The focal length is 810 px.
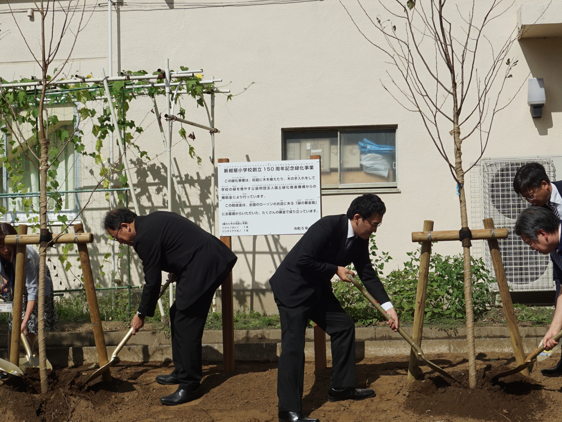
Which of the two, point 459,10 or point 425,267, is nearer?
point 425,267

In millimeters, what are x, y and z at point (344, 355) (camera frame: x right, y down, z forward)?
(491, 1116, 6217)

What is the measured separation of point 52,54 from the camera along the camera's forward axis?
22.5ft

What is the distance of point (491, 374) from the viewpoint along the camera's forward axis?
19.8 ft

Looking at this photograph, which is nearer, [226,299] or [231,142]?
[226,299]

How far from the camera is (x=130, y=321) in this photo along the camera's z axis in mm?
8696

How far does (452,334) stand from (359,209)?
2278 millimetres

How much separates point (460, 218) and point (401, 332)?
3683 mm

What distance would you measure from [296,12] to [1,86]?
3.54m

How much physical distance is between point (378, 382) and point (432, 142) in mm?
3901

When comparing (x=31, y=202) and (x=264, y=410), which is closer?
(x=264, y=410)

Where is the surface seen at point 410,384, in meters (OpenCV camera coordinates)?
(1.04, 1.39, 6.41)

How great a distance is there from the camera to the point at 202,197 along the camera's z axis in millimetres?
9869

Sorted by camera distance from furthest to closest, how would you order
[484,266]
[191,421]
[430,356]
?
[484,266] > [430,356] > [191,421]

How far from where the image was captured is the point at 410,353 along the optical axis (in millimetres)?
6866

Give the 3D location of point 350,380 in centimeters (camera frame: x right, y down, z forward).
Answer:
(54, 131, 620)

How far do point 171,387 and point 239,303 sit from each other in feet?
9.40

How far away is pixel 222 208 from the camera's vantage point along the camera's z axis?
29.1 ft

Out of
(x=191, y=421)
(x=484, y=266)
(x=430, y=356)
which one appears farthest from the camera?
(x=484, y=266)

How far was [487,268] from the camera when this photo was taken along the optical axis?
30.4ft

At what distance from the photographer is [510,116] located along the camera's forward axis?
9.52 metres

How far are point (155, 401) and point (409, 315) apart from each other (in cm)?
294

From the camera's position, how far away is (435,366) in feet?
20.0
